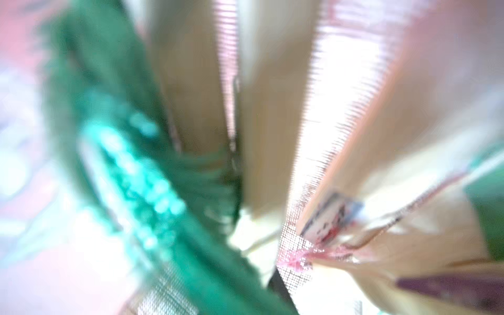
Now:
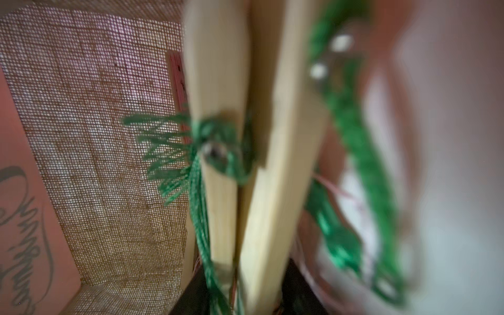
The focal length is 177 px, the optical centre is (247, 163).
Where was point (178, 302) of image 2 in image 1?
moved
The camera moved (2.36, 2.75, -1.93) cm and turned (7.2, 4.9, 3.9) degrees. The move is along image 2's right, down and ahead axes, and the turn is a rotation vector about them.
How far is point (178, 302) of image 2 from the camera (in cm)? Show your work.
Same point in image 1: it moved, so can't triangulate
Depth by eye ≈ 6.5 cm
